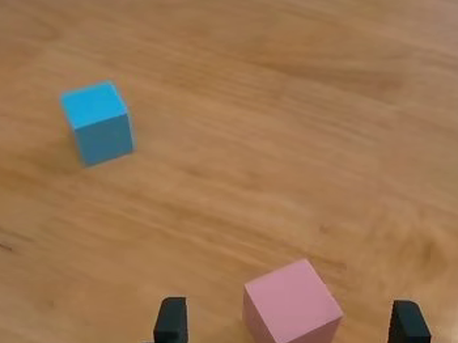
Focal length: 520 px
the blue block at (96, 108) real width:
29 mm
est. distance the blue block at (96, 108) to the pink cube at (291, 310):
155 mm
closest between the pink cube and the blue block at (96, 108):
The pink cube
